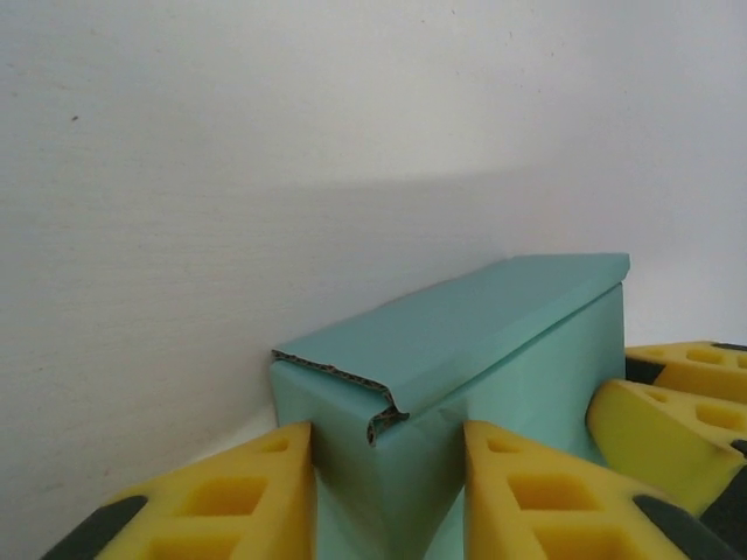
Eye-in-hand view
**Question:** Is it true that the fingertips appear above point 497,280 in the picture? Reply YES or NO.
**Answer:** NO.

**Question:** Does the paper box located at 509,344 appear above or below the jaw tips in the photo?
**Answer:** Above.

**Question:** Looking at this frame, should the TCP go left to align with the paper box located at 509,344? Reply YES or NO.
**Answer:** NO.

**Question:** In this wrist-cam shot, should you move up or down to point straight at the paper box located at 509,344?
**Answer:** up

